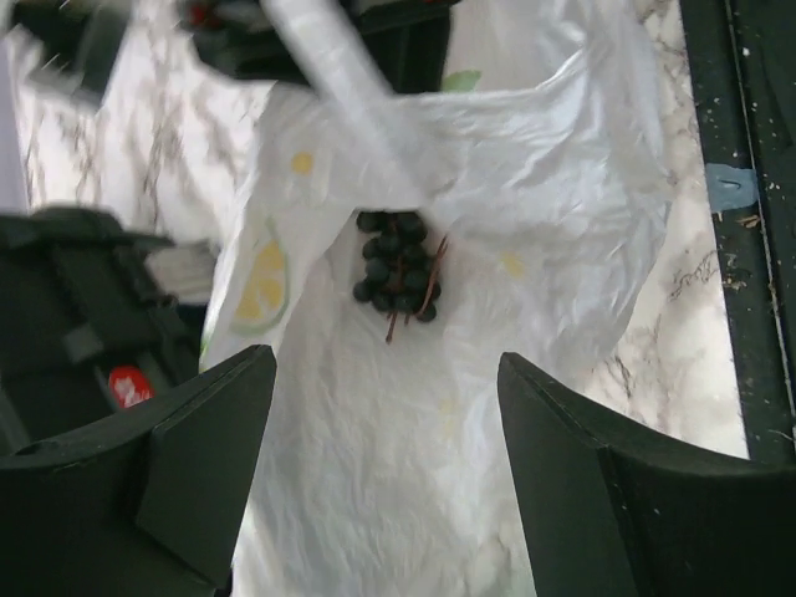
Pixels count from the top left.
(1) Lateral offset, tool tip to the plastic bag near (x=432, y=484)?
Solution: right by 0.032 meters
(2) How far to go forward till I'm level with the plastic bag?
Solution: 0.063 meters
